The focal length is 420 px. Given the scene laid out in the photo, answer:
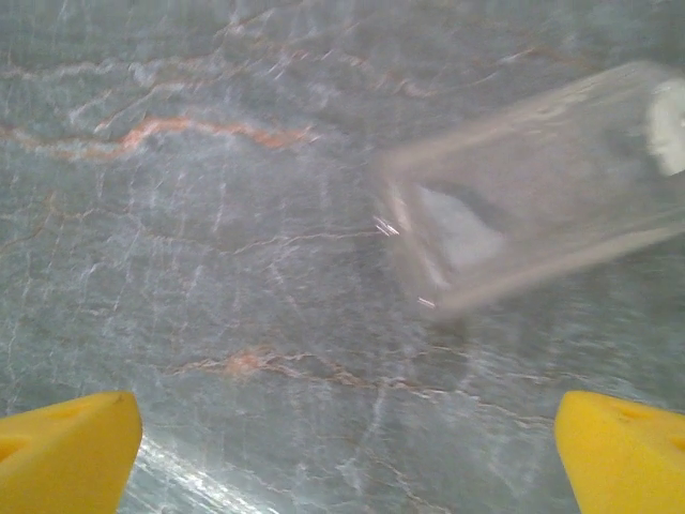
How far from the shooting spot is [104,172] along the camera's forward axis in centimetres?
18.8

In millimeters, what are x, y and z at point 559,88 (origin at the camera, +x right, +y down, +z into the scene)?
(92, -71, 179)

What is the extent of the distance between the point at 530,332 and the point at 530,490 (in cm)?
6.7

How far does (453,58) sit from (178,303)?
0.162 metres

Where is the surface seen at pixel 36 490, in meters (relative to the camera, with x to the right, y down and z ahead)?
(-0.048, 0.037, 0.064)

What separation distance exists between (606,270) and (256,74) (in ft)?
0.571

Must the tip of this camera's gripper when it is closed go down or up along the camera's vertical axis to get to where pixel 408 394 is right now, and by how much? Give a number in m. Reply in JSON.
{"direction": "down", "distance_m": 0.025}

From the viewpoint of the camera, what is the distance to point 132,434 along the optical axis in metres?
0.091

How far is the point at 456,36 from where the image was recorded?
0.182m

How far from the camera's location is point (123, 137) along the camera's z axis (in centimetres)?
18.8

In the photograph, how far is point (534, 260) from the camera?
178 mm

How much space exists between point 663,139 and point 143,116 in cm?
22.7

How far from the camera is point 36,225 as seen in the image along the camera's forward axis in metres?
0.189

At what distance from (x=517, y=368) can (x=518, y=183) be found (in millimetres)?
79

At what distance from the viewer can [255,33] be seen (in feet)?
0.612

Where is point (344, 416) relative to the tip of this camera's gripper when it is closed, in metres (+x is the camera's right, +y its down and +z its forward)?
(-0.002, 0.035, 0.086)

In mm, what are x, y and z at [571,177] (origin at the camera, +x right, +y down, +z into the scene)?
(96, -33, 178)

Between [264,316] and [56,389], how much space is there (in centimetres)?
10.1

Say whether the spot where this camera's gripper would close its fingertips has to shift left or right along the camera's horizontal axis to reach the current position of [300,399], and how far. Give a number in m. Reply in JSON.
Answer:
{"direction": "left", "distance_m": 0.021}

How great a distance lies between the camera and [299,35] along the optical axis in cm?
18.5

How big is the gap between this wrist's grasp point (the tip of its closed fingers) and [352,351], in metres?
0.087

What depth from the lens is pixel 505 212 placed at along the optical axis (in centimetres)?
17.9
